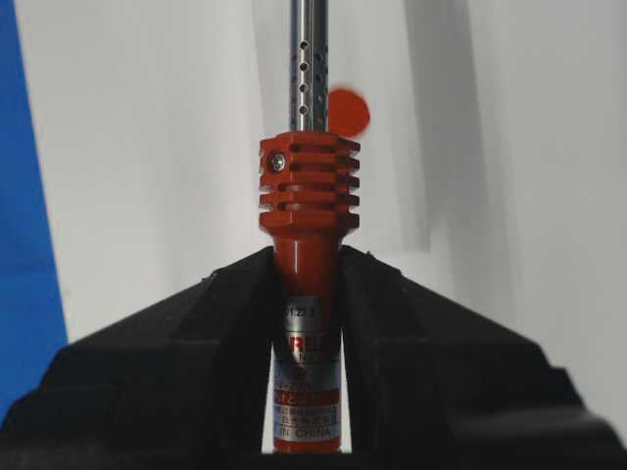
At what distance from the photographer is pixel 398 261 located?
240 mm

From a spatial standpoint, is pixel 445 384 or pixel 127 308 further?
pixel 127 308

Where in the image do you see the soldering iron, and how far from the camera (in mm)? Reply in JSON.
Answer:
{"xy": [307, 284], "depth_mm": 146}

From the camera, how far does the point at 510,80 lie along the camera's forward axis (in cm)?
23.3

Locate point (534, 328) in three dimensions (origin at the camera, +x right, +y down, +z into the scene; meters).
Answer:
(0.086, 0.032, 0.242)

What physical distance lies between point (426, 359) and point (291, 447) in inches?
2.93

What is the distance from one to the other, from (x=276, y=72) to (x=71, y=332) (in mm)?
125

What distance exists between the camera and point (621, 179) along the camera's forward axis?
0.778ft

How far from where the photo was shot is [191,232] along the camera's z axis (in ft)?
0.79

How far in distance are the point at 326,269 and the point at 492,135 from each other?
11.8cm

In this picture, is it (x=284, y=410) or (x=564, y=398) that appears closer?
(x=564, y=398)

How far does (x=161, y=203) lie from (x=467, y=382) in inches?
7.18

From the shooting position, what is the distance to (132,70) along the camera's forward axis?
23.3cm

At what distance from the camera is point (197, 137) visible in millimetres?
236

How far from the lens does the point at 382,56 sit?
0.22 m

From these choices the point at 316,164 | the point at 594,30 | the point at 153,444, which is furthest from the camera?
the point at 594,30

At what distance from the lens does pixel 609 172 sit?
0.24 m

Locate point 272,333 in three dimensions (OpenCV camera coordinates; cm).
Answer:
(-0.9, 2.1, 15.0)
